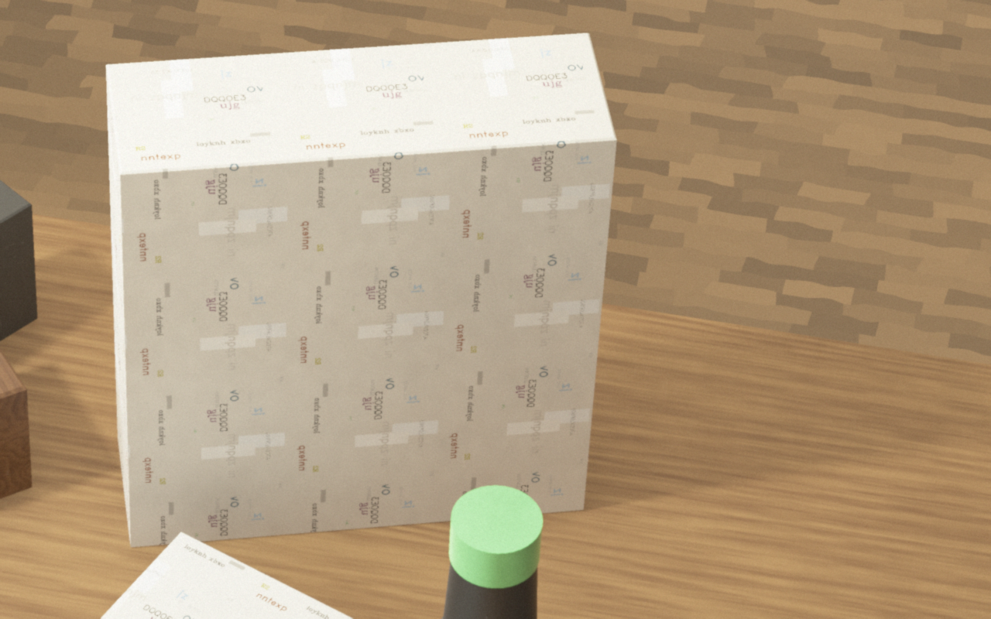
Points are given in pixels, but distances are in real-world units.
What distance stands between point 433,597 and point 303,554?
2.22 inches

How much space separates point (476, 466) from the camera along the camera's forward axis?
1.588 meters

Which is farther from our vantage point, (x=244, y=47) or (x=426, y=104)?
(x=244, y=47)

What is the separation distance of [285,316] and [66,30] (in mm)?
1709

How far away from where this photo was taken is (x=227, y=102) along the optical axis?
4.847ft

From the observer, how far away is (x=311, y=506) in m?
1.590

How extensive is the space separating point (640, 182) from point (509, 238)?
159.3cm

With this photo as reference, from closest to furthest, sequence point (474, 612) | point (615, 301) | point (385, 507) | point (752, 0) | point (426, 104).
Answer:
point (474, 612)
point (426, 104)
point (385, 507)
point (615, 301)
point (752, 0)

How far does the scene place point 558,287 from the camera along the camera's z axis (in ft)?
4.999

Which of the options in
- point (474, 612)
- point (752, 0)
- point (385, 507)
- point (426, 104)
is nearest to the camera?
point (474, 612)

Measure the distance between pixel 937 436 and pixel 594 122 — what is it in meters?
0.261

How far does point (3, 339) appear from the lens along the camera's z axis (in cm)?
167.0

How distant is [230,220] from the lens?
1.472 meters

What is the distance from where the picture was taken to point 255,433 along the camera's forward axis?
155.5 cm

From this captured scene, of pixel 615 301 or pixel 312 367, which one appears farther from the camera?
pixel 615 301

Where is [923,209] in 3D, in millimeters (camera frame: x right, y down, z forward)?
(332, -78, 3082)

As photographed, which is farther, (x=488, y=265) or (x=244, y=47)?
(x=244, y=47)

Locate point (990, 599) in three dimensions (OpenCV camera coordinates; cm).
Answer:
(19.8, 11.6, 159.3)

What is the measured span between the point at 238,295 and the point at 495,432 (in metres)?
0.134

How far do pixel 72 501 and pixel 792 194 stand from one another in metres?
1.542

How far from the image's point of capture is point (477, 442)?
157.8 centimetres

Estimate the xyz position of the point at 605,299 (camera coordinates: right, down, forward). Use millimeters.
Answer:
(83, -7, 2994)

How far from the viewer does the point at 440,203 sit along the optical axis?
1.483m
